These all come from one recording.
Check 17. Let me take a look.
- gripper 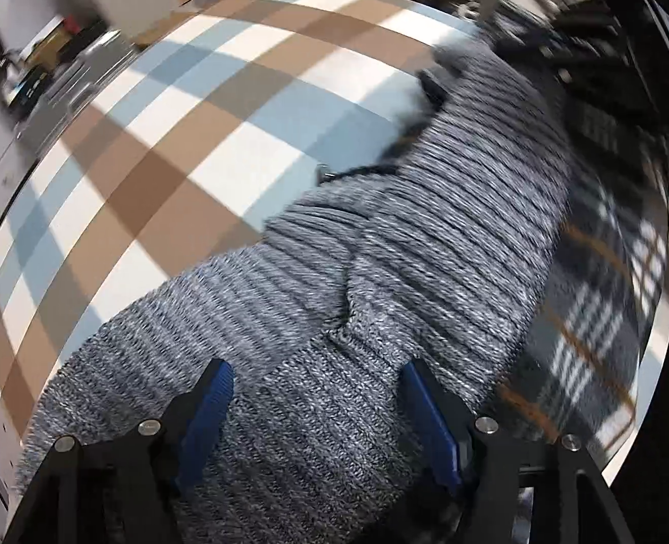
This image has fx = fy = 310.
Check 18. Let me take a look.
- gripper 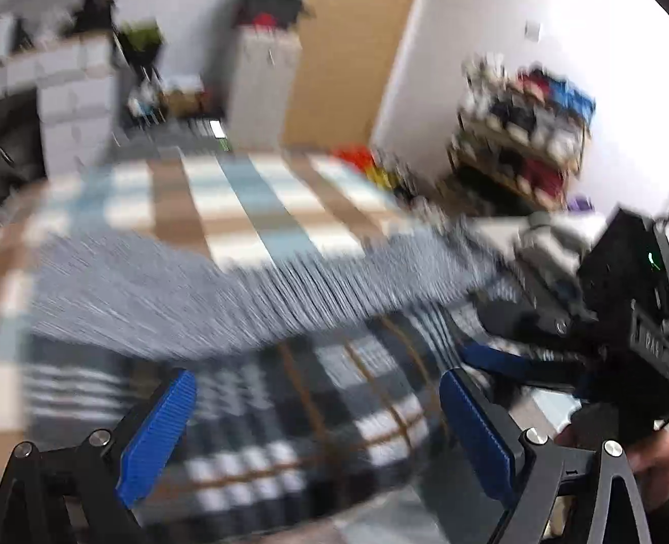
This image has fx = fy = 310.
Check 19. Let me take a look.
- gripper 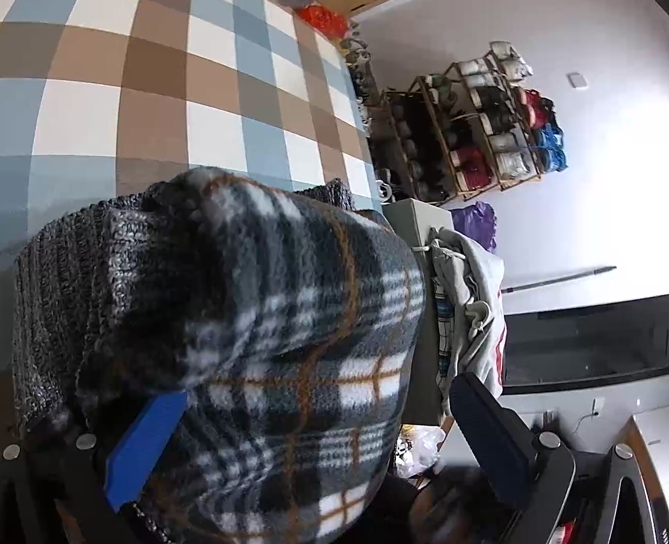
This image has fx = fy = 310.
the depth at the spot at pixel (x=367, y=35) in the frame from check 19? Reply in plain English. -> Relative to the camera, the spot at pixel (x=367, y=35) in the frame from check 19 sits at a depth of 174.8 centimetres.
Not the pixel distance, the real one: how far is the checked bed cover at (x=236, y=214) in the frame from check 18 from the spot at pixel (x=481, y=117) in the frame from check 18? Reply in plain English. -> Measured point to point, the checked bed cover at (x=236, y=214) in the frame from check 18 and the spot at pixel (x=481, y=117) in the frame from check 18 are 143.0 centimetres apart.
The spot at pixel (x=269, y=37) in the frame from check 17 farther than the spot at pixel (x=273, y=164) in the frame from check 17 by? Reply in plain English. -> The offset in depth of the spot at pixel (x=269, y=37) in the frame from check 17 relative to the spot at pixel (x=273, y=164) in the frame from check 17 is 4.1 centimetres.
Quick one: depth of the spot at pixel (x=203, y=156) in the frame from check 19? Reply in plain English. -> The camera is separated from the spot at pixel (x=203, y=156) in the frame from check 19 by 22.1 centimetres.
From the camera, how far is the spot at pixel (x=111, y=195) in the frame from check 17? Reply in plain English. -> The distance from the camera to the spot at pixel (x=111, y=195) in the frame from check 17 is 18.9 centimetres.
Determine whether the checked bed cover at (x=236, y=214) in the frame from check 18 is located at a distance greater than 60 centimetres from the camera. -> no
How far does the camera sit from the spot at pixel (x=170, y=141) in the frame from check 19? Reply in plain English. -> Along the camera's viewing axis, the spot at pixel (x=170, y=141) in the frame from check 19 is 19.5 centimetres out.
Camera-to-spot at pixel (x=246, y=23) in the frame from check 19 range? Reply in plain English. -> The camera depth at the spot at pixel (x=246, y=23) in the frame from check 19 is 27.6 centimetres.
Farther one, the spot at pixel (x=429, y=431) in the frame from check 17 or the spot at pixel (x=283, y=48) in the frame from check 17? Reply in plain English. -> Of the spot at pixel (x=429, y=431) in the frame from check 17 and the spot at pixel (x=283, y=48) in the frame from check 17, the camera is farther from the spot at pixel (x=283, y=48) in the frame from check 17.
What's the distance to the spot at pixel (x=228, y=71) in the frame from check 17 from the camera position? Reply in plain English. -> The depth of the spot at pixel (x=228, y=71) in the frame from check 17 is 21.3 centimetres.
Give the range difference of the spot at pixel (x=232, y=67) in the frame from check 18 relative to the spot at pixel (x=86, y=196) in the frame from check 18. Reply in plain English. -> The extra depth of the spot at pixel (x=232, y=67) in the frame from check 18 over the spot at pixel (x=86, y=196) in the frame from check 18 is 90.4 centimetres.
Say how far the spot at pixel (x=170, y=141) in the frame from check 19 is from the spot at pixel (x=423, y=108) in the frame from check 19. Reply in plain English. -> The real-world distance between the spot at pixel (x=170, y=141) in the frame from check 19 and the spot at pixel (x=423, y=108) in the frame from check 19 is approximately 160.4 centimetres.
